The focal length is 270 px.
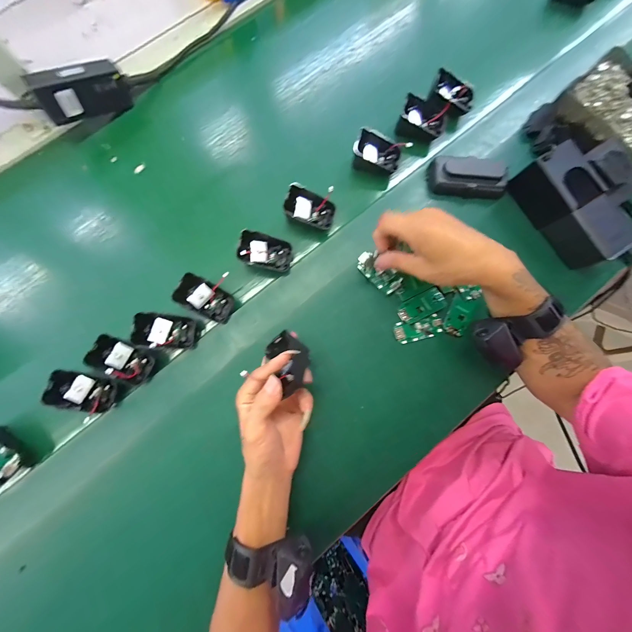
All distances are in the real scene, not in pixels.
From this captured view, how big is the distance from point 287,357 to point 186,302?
0.172m

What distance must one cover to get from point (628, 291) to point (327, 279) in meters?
0.681

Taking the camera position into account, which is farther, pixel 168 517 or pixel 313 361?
pixel 168 517

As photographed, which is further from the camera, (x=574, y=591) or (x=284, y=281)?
(x=284, y=281)

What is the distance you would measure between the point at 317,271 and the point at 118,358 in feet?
0.910

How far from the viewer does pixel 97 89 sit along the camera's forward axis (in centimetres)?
38.8

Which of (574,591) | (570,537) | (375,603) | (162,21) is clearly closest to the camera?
(574,591)

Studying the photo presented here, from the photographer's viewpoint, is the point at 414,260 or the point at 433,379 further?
the point at 433,379

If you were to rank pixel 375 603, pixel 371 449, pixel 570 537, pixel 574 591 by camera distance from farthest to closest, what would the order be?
1. pixel 375 603
2. pixel 371 449
3. pixel 570 537
4. pixel 574 591

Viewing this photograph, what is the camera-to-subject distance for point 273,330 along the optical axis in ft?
1.186

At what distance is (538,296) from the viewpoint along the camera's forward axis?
27.7 centimetres

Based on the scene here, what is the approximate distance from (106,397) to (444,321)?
44.8cm

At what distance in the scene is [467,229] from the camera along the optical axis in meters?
0.280

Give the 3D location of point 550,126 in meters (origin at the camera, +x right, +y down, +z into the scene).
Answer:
(0.332, -0.269, 0.385)

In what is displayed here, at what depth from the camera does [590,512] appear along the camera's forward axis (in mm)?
235

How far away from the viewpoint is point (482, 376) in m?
0.346

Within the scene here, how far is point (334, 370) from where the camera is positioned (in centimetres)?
36.7

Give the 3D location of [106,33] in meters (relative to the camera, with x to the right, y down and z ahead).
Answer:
(-0.356, -0.481, 0.462)

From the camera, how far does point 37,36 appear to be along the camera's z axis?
0.467 m

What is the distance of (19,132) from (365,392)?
0.637 meters

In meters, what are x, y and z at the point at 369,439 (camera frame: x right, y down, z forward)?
(0.067, 0.155, 0.340)

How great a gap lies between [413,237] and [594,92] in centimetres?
41.9

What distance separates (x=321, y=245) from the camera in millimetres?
378
